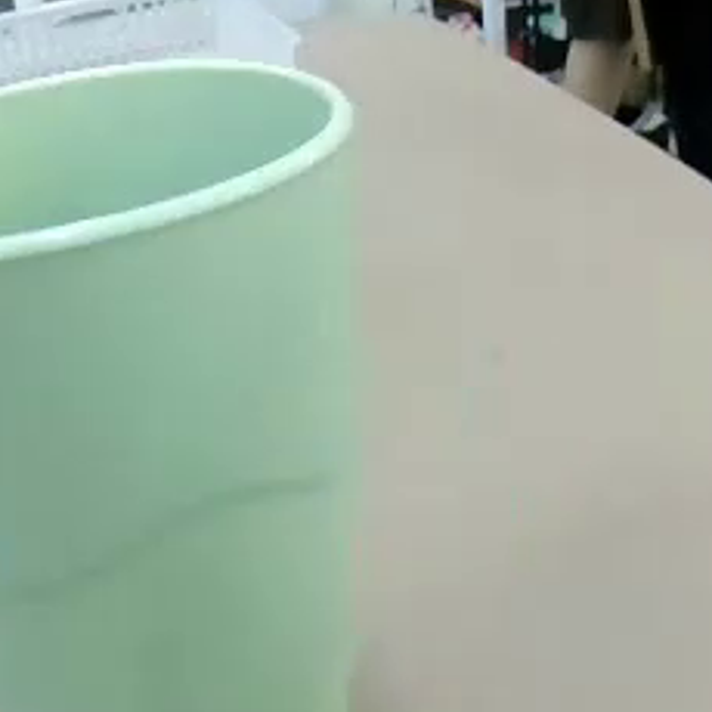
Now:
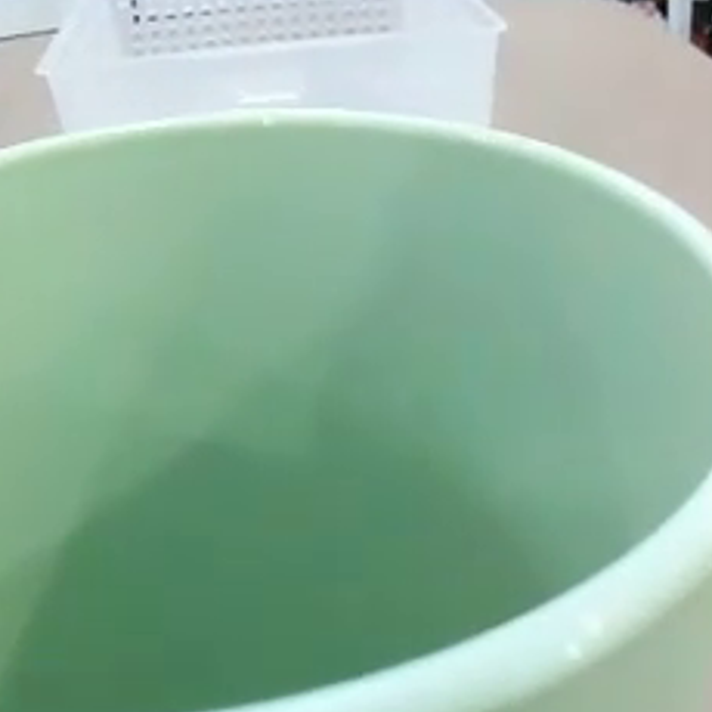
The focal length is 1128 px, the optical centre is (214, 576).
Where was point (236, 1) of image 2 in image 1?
[66, 47]
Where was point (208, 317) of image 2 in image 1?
[74, 190]
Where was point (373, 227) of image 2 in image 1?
[163, 125]
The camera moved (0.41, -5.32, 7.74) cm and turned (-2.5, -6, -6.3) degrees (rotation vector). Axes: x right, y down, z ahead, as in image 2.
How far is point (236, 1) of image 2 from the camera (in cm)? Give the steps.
Match in image 1: (66, 47)
Lens distortion: too large to triangulate
Depth ≈ 68.1 cm
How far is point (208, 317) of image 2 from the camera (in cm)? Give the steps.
Match in image 1: (74, 190)
Lens distortion: too large to triangulate
Depth ≈ 11.9 cm
